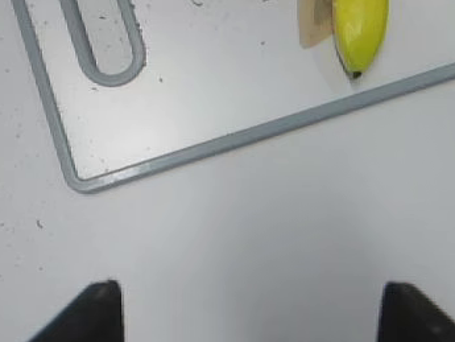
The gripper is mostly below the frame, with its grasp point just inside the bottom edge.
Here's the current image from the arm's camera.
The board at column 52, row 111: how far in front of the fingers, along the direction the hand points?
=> 26.5 centimetres
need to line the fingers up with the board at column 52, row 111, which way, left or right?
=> left
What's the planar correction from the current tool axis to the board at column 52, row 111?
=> left 11.4 centimetres and down 3.5 centimetres
